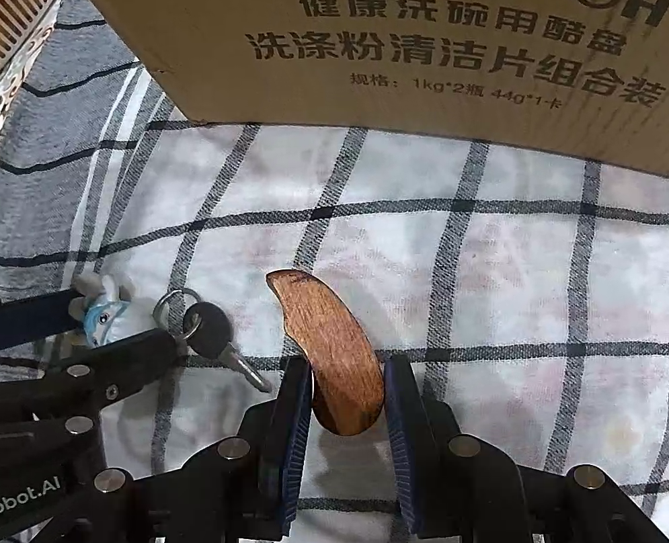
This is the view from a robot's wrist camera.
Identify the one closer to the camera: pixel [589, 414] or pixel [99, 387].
pixel [99, 387]
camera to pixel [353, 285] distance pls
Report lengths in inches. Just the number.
6.0
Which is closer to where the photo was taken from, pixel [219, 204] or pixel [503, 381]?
pixel [503, 381]
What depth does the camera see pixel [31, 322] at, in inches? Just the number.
5.4
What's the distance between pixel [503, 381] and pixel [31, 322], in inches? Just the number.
7.4
